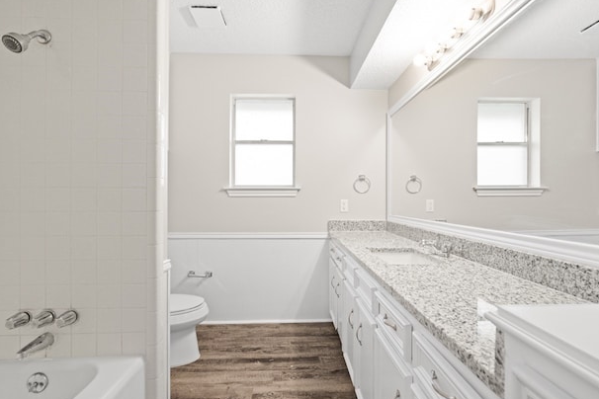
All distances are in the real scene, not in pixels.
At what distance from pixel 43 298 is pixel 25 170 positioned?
480mm

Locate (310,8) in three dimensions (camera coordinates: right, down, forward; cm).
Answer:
(8, -135, 243)

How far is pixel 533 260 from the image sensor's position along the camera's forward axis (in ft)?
4.05

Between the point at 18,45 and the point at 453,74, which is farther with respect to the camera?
the point at 453,74

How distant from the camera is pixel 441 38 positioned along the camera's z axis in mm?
2014

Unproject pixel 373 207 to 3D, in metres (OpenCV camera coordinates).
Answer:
(0.68, 0.08, 3.18)

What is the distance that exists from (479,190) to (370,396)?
1.09 m

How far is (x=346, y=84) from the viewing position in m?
3.17

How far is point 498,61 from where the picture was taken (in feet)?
4.83

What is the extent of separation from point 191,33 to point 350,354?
8.74 feet

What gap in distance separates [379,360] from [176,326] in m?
1.41

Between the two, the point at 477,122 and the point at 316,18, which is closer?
the point at 477,122

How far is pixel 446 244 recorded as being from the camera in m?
1.97

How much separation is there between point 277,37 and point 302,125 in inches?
30.2

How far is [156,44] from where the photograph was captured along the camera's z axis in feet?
4.29

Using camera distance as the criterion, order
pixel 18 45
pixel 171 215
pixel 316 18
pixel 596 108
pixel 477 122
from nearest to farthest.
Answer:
pixel 596 108
pixel 18 45
pixel 477 122
pixel 316 18
pixel 171 215

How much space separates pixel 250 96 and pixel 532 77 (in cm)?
237

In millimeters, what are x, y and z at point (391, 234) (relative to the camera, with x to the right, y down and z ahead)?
(788, 299, 2934)

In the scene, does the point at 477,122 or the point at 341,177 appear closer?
the point at 477,122

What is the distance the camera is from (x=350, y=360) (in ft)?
6.91

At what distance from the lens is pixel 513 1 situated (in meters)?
1.34

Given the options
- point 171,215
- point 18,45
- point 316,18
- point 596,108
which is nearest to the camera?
point 596,108

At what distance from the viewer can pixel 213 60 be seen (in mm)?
3146
